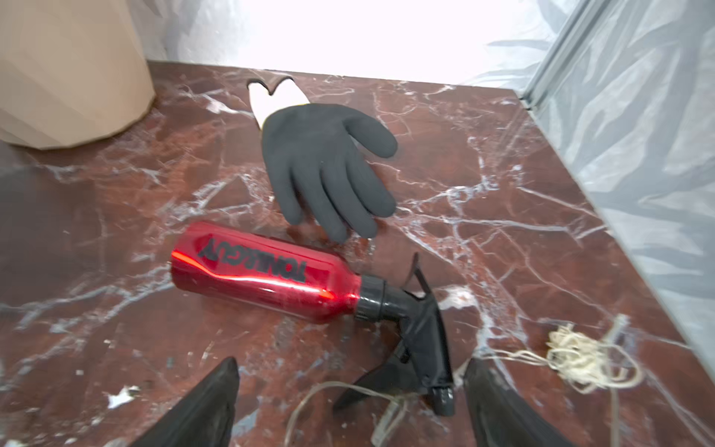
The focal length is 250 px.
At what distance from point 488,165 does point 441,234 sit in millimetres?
122

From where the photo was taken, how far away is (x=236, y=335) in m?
0.177

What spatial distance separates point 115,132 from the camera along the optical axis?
27.3 centimetres

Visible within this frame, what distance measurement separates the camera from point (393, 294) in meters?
0.166

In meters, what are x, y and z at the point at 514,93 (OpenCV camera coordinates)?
(0.263, -0.195, 0.398)

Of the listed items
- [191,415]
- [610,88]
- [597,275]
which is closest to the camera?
[191,415]

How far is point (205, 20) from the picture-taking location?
14.63 inches

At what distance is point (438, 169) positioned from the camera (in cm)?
28.6

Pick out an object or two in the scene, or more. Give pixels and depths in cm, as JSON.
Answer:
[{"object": "red spray bottle", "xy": [266, 275], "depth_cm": 15.8}, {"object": "black glove", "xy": [321, 166], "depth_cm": 23.4}]

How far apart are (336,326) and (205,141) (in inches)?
9.47

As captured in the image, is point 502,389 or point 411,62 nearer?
point 502,389

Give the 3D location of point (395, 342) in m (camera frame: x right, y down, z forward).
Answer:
(0.033, 0.079, 0.181)

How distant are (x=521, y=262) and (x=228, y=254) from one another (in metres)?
0.242

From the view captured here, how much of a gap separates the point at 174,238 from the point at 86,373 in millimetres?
97

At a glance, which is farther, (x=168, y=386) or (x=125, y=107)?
(x=125, y=107)

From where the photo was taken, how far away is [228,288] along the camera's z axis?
0.157m

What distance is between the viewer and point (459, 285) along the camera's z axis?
0.688 feet

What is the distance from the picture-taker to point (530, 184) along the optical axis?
28.4 centimetres
